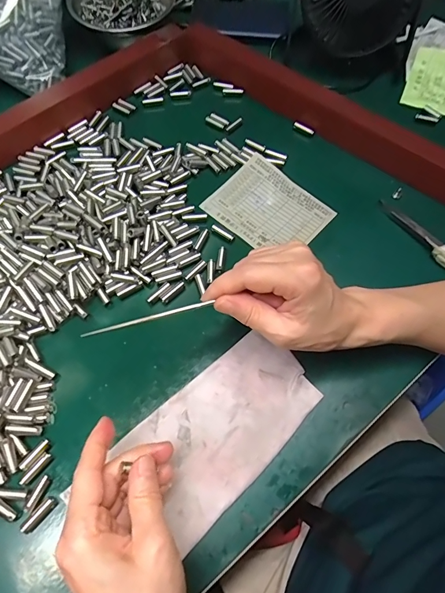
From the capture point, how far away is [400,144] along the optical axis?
37.6cm

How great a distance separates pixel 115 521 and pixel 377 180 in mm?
401

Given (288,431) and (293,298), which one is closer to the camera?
(293,298)

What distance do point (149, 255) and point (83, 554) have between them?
0.755 ft

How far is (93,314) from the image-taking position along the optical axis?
0.34 metres

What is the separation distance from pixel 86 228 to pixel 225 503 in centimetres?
25.7

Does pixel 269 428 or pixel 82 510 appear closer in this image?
pixel 82 510

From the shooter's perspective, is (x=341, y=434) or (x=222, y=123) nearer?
(x=341, y=434)

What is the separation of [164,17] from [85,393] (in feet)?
1.50

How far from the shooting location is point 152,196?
38.2 cm

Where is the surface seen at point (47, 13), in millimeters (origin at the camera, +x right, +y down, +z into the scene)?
(-188, -304, 409)

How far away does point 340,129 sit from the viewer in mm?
406

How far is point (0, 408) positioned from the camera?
0.942 feet

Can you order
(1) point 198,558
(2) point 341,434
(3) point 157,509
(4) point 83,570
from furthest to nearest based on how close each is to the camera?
(2) point 341,434, (1) point 198,558, (3) point 157,509, (4) point 83,570

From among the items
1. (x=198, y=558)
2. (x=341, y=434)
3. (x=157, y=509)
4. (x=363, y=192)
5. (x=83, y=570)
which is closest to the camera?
(x=83, y=570)

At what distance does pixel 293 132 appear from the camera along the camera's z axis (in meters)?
0.44

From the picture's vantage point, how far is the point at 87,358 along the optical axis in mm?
319

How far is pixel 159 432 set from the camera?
0.29 metres

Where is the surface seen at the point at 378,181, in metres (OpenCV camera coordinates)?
(0.171, -0.127, 0.418)

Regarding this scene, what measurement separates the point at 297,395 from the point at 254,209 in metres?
0.19

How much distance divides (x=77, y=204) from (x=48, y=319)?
0.11 m

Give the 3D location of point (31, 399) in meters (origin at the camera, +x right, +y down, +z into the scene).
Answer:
(-0.149, 0.080, 0.297)

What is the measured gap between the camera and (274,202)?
0.39 metres
